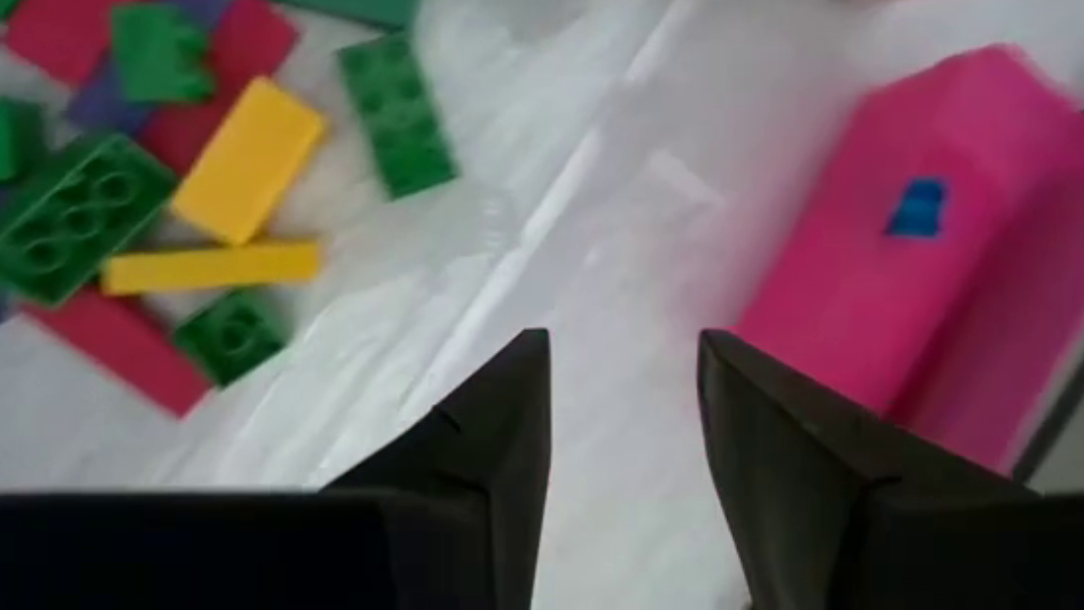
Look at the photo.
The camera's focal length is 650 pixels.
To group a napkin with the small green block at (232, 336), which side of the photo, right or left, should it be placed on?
Left.
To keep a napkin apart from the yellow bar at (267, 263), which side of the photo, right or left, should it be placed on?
Right.
